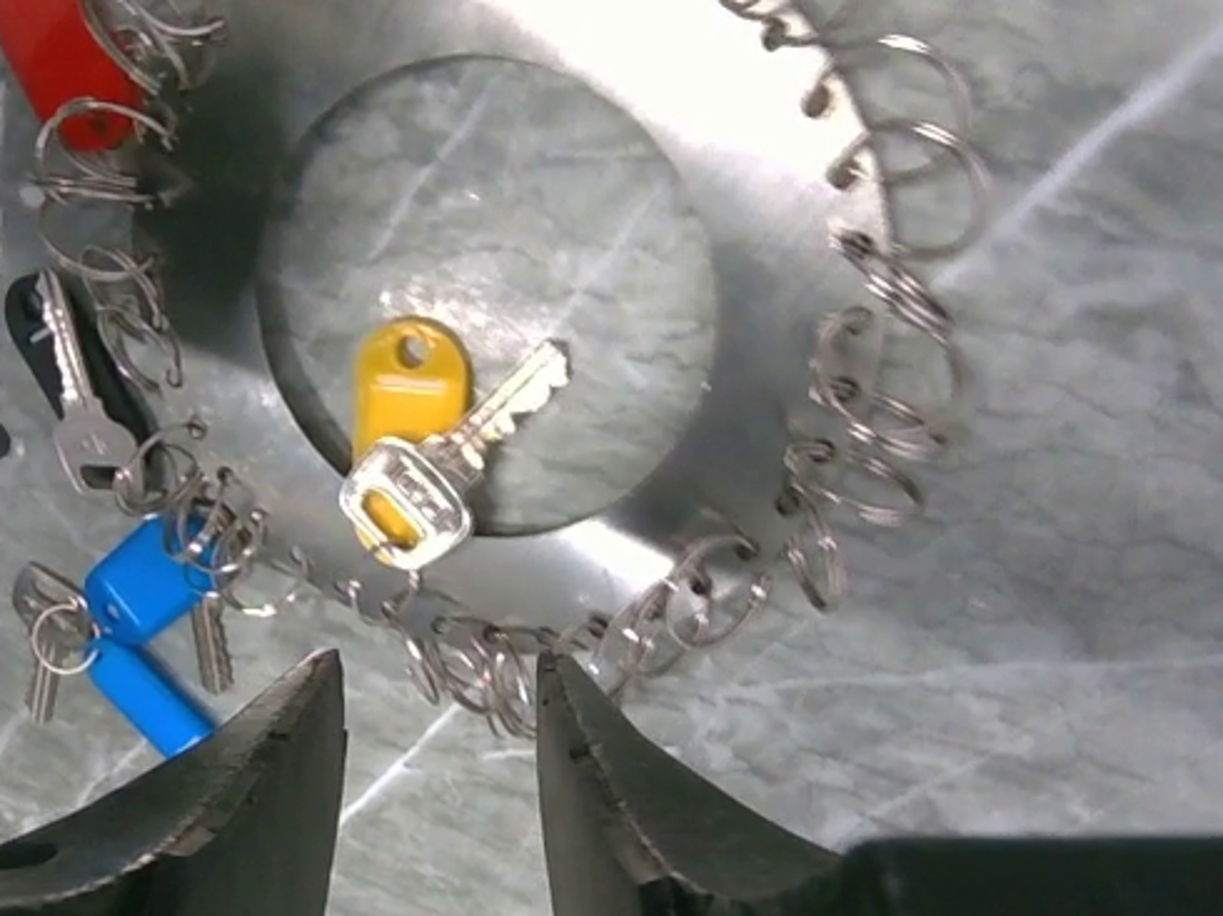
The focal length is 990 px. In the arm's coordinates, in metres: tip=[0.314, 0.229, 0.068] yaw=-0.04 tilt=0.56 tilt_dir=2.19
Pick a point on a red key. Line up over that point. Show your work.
Red key: at (56, 56)
Where the gripper would land: (545, 532)
Error right in the image ≈ -0.096 m
Error up in the image ≈ 0.086 m
Image right, in the arm's axes = (cos(yaw), sin(yaw)) = (cos(-0.04), sin(-0.04)) = (0.999, -0.040)
Image up, in the arm's axes = (-sin(yaw), cos(yaw)) = (0.040, 0.999)
Move = error right · image right + error up · image up = -0.096 · (0.999, -0.040) + 0.086 · (0.040, 0.999) = (-0.092, 0.090) m
New position = tip + move = (0.314, 0.229) + (-0.092, 0.090) = (0.222, 0.319) m
Distance to move = √((-0.092)² + 0.090²) = 0.129 m
Lined up already (within 0.02 m)? 0.129 ≥ 0.02, so no
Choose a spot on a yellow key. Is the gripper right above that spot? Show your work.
Yellow key: at (415, 380)
Where the gripper would land: (545, 532)
Error right in the image ≈ -0.025 m
Error up in the image ≈ 0.030 m
Image right, in the arm's axes = (cos(yaw), sin(yaw)) = (cos(-0.04), sin(-0.04)) = (0.999, -0.040)
Image up, in the arm's axes = (-sin(yaw), cos(yaw)) = (0.040, 0.999)
Move = error right · image right + error up · image up = -0.025 · (0.999, -0.040) + 0.030 · (0.040, 0.999) = (-0.024, 0.031) m
New position = tip + move = (0.314, 0.229) + (-0.024, 0.031) = (0.290, 0.260) m
Distance to move = √((-0.024)² + 0.031²) = 0.039 m
Lined up (within 0.02 m)? 0.039 ≥ 0.02, so no
